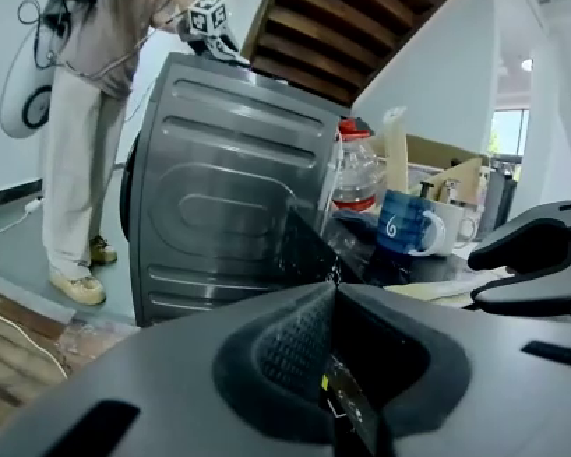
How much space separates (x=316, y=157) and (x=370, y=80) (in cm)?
188.2

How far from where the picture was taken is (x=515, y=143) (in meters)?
1.937

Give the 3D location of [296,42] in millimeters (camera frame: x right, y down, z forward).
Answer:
(23, -1697, 1489)

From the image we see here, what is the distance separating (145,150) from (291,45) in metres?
1.833

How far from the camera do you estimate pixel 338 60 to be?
1617 mm

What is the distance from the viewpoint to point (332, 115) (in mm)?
530

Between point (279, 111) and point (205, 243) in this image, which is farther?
point (205, 243)

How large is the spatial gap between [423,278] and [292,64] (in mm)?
2277

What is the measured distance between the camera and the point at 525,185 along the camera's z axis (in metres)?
1.011

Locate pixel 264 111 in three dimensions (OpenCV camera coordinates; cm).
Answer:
(-6.4, -29.7, 49.4)

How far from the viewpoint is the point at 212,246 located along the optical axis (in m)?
0.603

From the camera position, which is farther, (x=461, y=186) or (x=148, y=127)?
(x=461, y=186)

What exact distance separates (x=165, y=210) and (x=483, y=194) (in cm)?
98.4

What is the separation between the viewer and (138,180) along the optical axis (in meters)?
0.498

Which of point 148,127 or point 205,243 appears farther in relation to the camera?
point 205,243

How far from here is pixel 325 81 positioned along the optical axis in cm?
188.7

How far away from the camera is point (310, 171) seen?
22.88 inches

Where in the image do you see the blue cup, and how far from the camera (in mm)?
(412, 224), 237 mm
